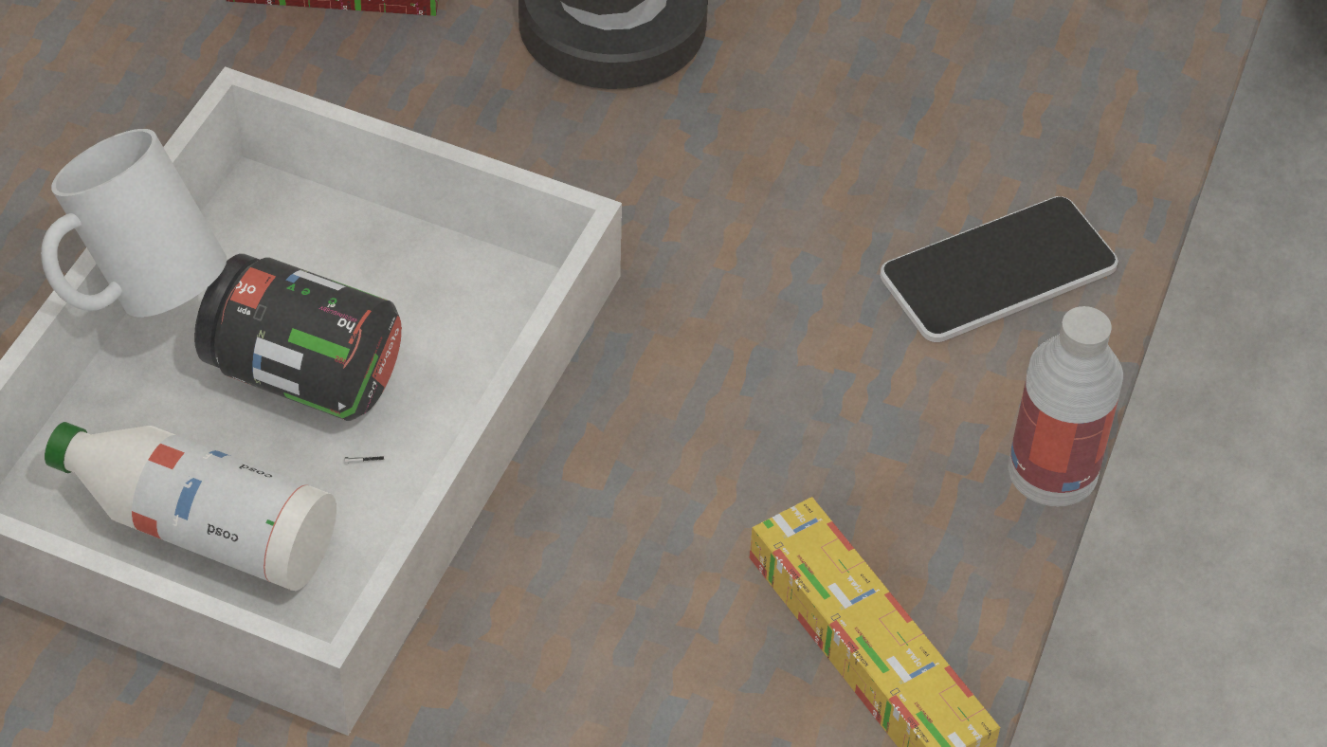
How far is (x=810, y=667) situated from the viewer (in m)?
1.665

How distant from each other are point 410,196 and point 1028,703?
87.7cm

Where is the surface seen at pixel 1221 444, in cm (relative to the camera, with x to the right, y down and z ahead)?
(54.4, 6.9, 263.8)

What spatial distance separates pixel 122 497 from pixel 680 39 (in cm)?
55.0

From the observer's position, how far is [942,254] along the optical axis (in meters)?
1.867

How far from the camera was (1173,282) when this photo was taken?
9.078 feet

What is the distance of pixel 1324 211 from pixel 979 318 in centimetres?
111.7

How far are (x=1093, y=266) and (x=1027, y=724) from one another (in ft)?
2.267

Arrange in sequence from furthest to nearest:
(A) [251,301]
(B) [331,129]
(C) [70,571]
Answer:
(B) [331,129]
(A) [251,301]
(C) [70,571]

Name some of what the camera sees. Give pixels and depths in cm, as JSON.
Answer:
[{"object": "mug", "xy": [133, 227], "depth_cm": 169.4}, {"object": "jar", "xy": [299, 335], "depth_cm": 171.7}]

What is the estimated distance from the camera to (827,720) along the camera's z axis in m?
1.641

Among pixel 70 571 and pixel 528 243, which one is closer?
pixel 70 571

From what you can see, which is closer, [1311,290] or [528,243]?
[528,243]

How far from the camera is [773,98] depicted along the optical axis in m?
1.968

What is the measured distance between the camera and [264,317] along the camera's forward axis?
1.723 meters

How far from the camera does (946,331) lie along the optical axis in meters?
1.824

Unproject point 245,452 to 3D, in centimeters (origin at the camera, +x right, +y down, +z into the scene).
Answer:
(-27.1, 5.1, 175.2)

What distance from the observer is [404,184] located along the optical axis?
1860mm
